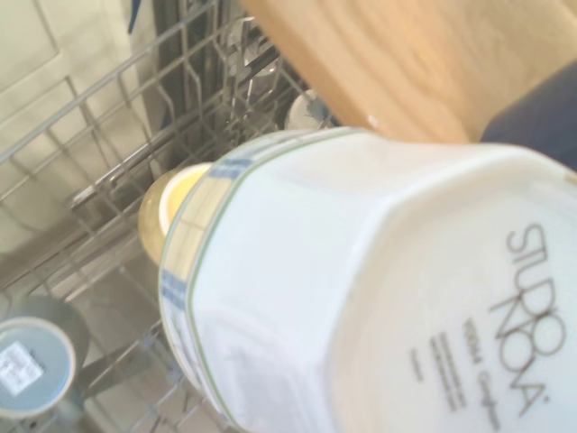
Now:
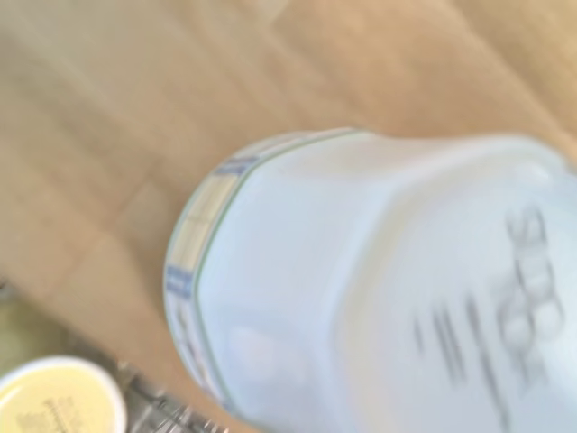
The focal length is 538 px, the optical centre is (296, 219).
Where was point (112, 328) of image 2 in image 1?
[298, 32]
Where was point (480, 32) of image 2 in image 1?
out of view
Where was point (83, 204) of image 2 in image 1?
out of view
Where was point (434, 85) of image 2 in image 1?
out of view
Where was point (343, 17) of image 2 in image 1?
out of view
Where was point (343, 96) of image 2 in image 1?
out of view
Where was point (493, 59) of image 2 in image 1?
out of view
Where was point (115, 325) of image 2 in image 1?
[300, 31]
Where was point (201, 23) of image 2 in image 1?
out of view
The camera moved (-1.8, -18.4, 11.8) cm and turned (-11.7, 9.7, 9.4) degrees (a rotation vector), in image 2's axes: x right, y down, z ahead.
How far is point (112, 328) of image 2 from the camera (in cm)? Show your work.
Match in image 1: (298, 32)
Lens distortion: small
With the camera's turn undone = (298, 32) rotated by (11.7, -9.7, -9.4) degrees = (157, -97)
Disparity in y = -97 - 328 = -425 px
Pixels from centre = -97 - 219 = -316 px
Depth = (focal length * move down - pixels from centre * move ahead) / disparity = (538 * (-18.4) - (-316) * 11.8) / (-425) = (-9899.2 - (-3728.8)) / (-425) = -6170.4 / (-425) = 14.5 cm
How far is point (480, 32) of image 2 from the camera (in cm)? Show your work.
Match in image 1: out of view, so can't triangulate
Depth: about 19.6 cm
